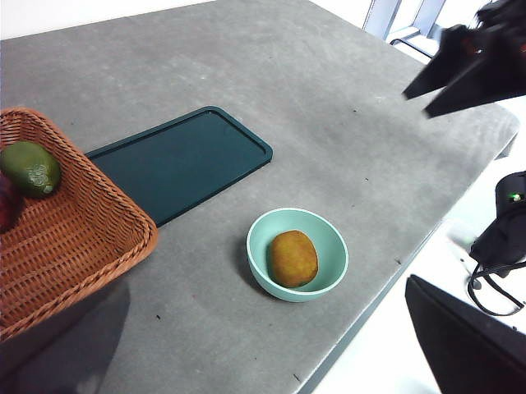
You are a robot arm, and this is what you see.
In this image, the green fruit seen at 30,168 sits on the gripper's left.
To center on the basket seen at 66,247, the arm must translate left.
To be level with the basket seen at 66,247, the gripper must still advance twenty-seven centimetres.
